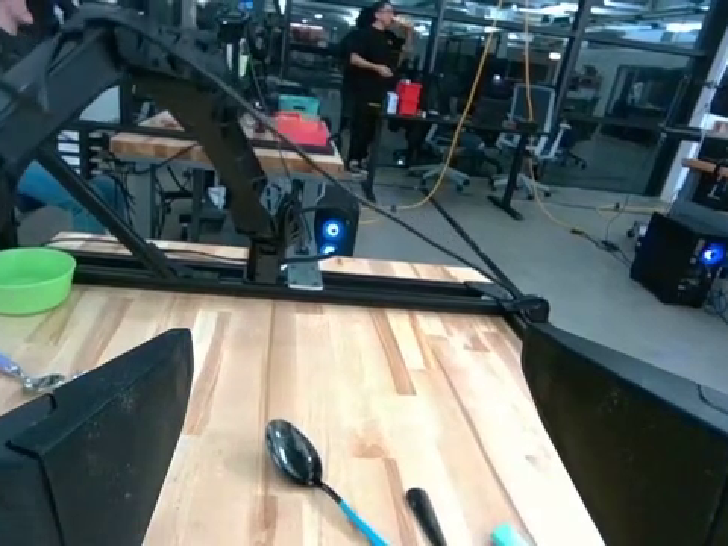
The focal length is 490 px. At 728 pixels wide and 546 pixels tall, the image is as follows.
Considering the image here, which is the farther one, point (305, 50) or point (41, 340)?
point (305, 50)

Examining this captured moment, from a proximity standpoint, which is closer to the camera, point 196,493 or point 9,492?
point 9,492

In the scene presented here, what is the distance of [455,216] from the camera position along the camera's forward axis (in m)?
4.349

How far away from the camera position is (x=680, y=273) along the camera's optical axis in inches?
124.66

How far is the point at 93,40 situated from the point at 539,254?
3.729 metres

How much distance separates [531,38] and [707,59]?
167.8 centimetres

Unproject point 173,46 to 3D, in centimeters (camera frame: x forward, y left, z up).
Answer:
(37.8, 15.1, 18.0)

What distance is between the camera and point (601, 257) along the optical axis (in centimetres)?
388.1

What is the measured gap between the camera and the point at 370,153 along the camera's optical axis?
413.5 centimetres

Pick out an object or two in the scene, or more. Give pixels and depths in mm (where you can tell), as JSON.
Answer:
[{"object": "standing person", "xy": [372, 62]}, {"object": "bare concrete floor", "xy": [569, 281], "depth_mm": 3325}, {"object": "wooden table", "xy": [342, 342], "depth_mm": 632}]

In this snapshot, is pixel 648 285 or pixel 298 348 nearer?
pixel 298 348

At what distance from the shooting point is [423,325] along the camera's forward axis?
0.706 metres

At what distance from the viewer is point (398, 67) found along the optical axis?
377.4 cm

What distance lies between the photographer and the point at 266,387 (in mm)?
522

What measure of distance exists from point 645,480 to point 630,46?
18.769 feet

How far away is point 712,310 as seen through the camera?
3.240 m

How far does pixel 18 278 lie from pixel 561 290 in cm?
306.2

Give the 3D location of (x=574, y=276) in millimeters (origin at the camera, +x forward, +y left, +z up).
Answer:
(3427, -1398, -25)
